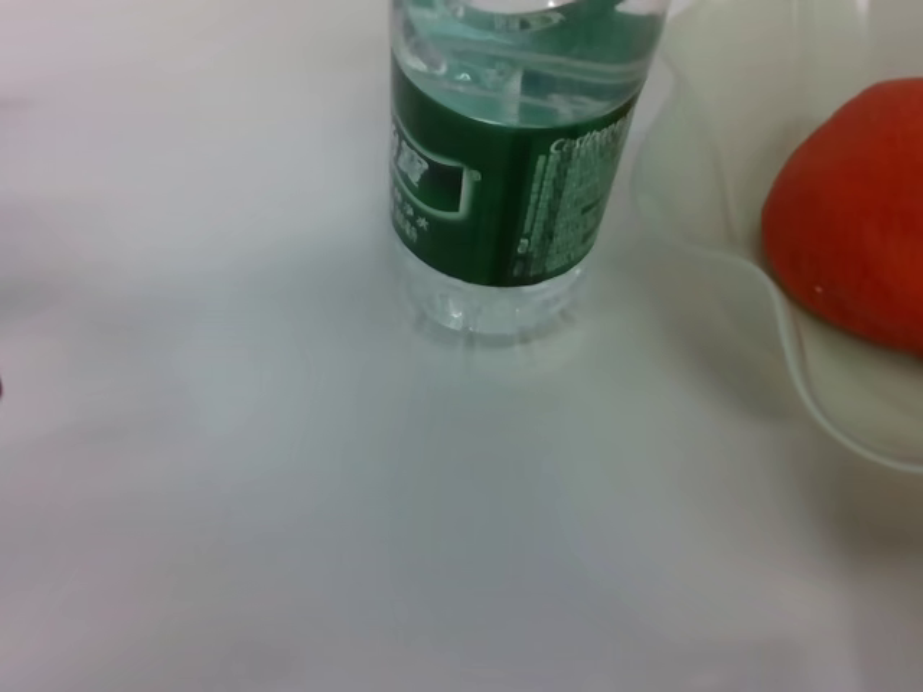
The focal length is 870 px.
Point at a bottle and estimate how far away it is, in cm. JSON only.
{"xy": [504, 173], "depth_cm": 19.5}
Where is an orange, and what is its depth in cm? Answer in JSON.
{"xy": [851, 216], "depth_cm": 22.8}
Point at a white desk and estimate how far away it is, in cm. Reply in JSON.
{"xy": [290, 521], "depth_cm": 21.6}
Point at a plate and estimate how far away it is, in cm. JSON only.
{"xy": [808, 391], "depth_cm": 24.8}
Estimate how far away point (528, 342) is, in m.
0.254
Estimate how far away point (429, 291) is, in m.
0.241
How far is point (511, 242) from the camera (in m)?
0.214
